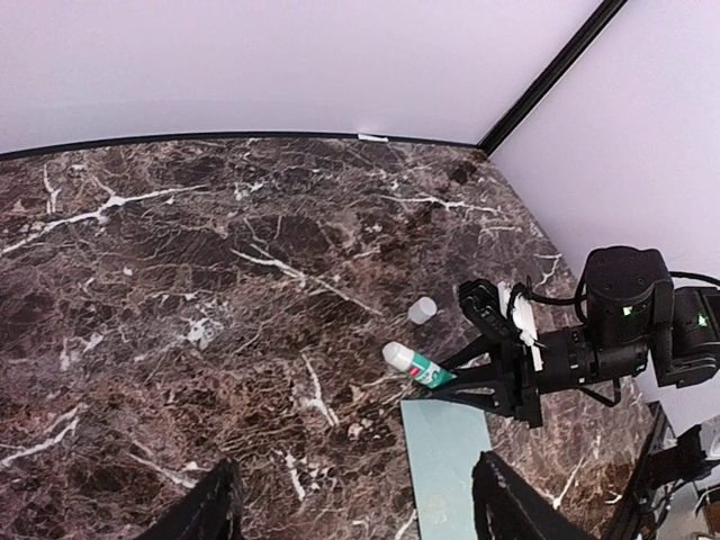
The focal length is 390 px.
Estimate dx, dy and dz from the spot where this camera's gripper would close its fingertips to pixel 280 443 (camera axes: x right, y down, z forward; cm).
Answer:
(-5.9, 8.4, 19.4)

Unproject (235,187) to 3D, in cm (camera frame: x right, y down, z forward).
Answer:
(-12.9, -9.4, 41.4)

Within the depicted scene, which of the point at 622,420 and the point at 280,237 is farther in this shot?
the point at 622,420

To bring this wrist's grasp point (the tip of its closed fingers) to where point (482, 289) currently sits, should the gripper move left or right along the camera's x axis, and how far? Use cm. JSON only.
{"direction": "right", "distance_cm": 9.6}

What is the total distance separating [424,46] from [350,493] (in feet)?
1.914

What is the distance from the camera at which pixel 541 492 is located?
14.55 inches

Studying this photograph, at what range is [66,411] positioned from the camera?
0.717 ft

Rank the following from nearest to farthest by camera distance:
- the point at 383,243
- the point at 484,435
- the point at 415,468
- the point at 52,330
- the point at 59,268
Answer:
the point at 52,330 < the point at 59,268 < the point at 415,468 < the point at 484,435 < the point at 383,243

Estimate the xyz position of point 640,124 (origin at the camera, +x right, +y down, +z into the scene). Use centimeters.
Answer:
(58.4, -29.6, 58.6)

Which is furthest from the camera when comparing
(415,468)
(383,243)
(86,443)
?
(383,243)

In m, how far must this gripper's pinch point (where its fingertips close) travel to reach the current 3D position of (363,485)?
0.240

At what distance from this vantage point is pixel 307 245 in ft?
1.364

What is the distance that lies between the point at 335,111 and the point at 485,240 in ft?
1.016

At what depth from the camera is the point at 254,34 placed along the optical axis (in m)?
0.375

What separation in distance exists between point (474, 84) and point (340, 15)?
353mm

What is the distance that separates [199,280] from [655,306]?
15.04 inches

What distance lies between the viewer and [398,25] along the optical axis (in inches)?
17.99

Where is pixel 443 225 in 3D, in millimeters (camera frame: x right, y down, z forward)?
(138, -68, 560)

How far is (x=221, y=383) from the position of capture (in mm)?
292

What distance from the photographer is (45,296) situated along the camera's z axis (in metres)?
0.252

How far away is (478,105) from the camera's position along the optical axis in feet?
2.358

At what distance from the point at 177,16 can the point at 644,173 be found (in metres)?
0.824

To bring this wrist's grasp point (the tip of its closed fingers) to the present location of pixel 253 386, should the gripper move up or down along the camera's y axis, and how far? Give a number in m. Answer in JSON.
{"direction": "down", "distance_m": 0.041}

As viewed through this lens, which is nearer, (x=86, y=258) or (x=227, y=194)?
(x=86, y=258)

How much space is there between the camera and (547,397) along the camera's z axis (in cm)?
46.2

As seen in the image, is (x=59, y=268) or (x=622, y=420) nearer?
(x=59, y=268)

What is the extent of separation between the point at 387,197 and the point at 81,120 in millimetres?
409
